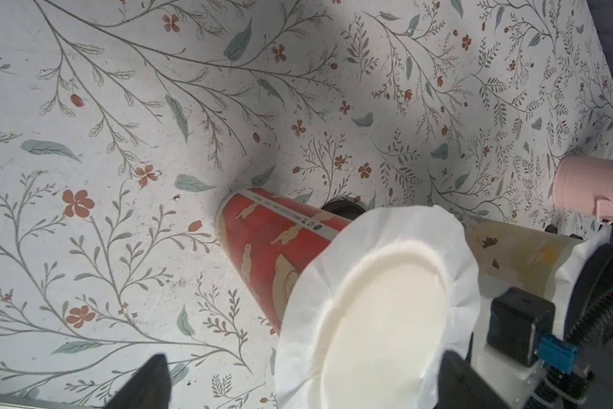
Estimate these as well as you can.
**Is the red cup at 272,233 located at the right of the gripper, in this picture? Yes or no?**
No.

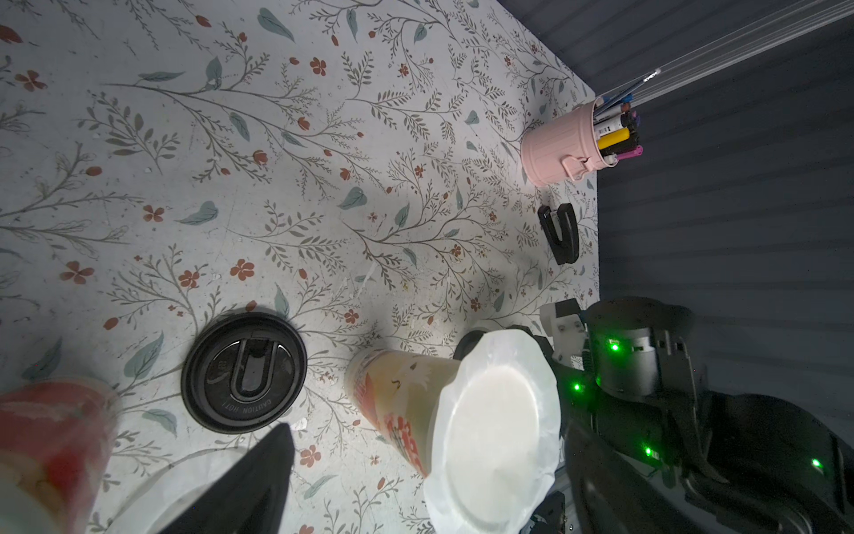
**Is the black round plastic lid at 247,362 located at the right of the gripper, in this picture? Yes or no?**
No.

